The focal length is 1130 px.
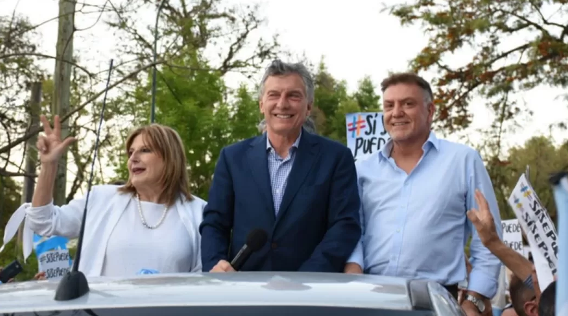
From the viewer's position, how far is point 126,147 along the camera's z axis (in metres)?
5.72

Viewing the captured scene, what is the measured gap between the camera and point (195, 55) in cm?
1664

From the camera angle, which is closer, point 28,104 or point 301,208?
point 301,208

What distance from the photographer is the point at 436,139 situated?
5.37m

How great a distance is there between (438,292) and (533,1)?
1691 cm

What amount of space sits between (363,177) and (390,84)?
18.3 inches

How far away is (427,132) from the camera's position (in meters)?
5.42

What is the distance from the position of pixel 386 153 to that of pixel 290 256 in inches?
33.2

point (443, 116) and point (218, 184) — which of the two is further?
point (443, 116)

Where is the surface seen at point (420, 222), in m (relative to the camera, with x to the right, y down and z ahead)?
(0.62, 0.29, 5.12)

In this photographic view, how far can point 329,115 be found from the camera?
60318 millimetres

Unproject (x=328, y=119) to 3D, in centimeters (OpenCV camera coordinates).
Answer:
(234, -201, 5929)

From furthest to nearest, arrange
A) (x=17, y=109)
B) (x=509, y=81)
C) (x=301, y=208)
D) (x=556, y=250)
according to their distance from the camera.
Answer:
(x=509, y=81), (x=17, y=109), (x=556, y=250), (x=301, y=208)

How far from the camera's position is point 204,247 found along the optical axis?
16.3ft

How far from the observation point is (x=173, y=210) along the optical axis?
5532 mm

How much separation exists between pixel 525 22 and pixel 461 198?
48.7ft

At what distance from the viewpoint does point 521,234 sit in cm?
1147

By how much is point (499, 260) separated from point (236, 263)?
5.08 ft

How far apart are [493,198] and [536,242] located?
0.48 metres

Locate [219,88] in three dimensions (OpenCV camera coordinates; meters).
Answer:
(-1.81, -1.97, 31.84)

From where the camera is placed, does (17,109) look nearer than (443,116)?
Yes

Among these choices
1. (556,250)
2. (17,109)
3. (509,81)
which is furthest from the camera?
(509,81)

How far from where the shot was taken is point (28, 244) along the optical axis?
5.63 metres
